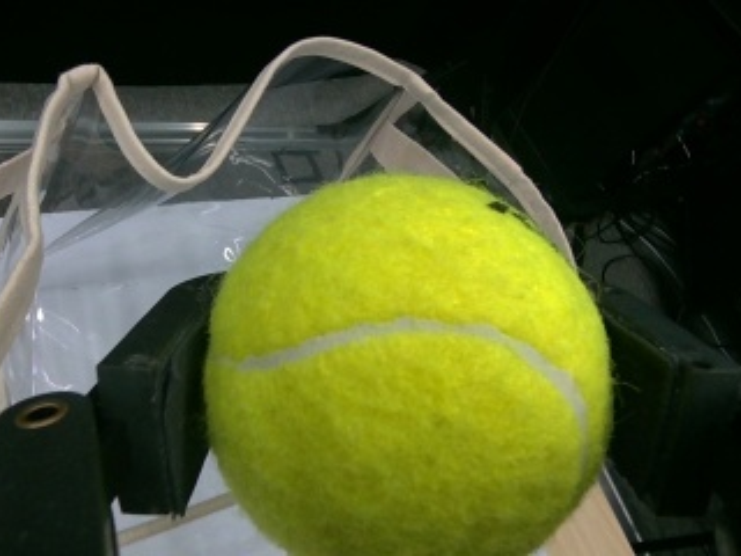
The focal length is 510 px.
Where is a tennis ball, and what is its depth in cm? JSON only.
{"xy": [408, 362], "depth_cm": 6.0}
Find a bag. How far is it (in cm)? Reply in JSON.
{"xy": [75, 269], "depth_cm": 36.5}
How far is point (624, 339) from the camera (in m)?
0.080
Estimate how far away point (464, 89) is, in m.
1.370
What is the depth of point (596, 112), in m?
1.314
